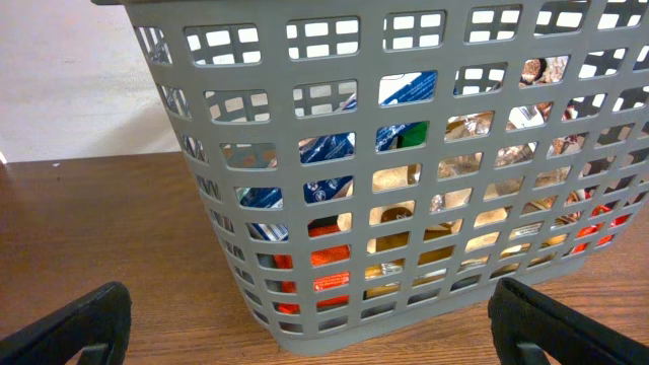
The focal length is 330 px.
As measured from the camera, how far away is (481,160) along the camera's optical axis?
0.18m

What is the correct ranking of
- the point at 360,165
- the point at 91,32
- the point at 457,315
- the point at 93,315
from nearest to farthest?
the point at 93,315, the point at 360,165, the point at 457,315, the point at 91,32

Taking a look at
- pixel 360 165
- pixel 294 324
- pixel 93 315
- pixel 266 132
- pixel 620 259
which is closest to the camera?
pixel 93 315

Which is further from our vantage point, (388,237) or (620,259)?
(620,259)

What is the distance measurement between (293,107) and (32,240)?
448mm

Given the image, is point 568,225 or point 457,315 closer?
point 568,225

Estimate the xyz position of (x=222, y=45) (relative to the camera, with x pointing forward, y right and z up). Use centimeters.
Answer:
(33.9, -10.7, 14.3)

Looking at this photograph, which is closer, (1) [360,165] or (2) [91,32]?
(1) [360,165]

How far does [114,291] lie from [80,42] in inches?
23.35

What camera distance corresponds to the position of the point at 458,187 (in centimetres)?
18.1

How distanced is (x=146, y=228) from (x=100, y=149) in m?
0.30

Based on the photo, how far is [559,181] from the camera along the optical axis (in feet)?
0.69

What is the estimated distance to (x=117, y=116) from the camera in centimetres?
57.4

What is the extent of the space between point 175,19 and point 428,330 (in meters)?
0.28

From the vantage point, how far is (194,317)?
0.29m

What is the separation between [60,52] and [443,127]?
62.7cm

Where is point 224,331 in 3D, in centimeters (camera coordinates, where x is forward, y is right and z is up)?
(28.1, -8.7, -12.7)

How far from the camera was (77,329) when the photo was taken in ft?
0.24

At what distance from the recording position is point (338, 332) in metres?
0.24

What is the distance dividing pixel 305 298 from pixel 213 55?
0.26 metres

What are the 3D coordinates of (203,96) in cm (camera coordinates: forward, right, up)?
(12.5, -4.7, 3.3)

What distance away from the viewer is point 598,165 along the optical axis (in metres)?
0.22

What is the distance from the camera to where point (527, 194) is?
204 mm
